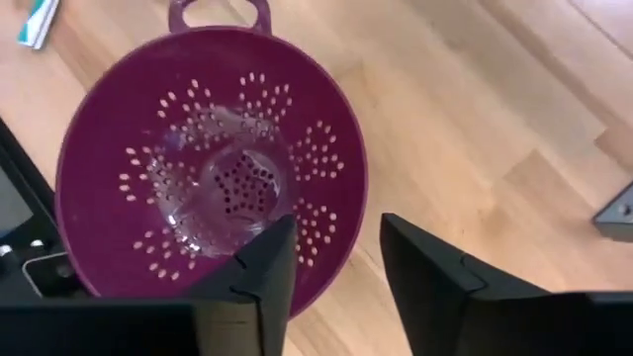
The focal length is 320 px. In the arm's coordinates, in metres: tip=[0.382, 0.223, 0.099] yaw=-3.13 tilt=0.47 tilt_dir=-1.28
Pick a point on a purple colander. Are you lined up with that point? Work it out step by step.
Purple colander: at (212, 147)
Where the gripper would land: (352, 222)
Offset right in the picture ~ -0.092 m
Offset up in the picture ~ 0.048 m
Picture right, in the arm's axes = (cos(yaw), sin(yaw)) = (cos(-3.13), sin(-3.13)) = (-1.000, -0.012)
Picture up, in the arm's axes = (-sin(yaw), cos(yaw)) = (0.012, -1.000)
Move = offset right * picture right + offset up * picture up = -0.092 * (-1.000, -0.012) + 0.048 * (0.012, -1.000) = (0.093, -0.047) m
New position = tip + move = (0.382, 0.223) + (0.093, -0.047) = (0.475, 0.176) m
Distance to move = sqrt(0.093**2 + (-0.047)**2) = 0.104 m
Lined up (within 0.02 m)? 0.104 >= 0.02, so no
